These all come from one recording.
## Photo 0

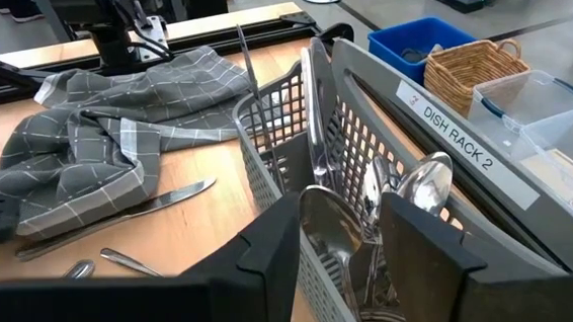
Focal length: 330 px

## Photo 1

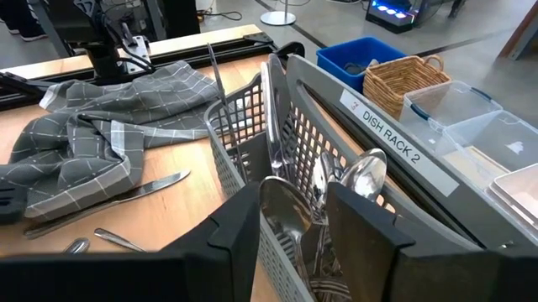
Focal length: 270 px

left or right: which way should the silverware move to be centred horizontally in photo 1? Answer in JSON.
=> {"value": "right"}
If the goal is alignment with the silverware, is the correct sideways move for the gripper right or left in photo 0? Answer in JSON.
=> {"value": "left"}
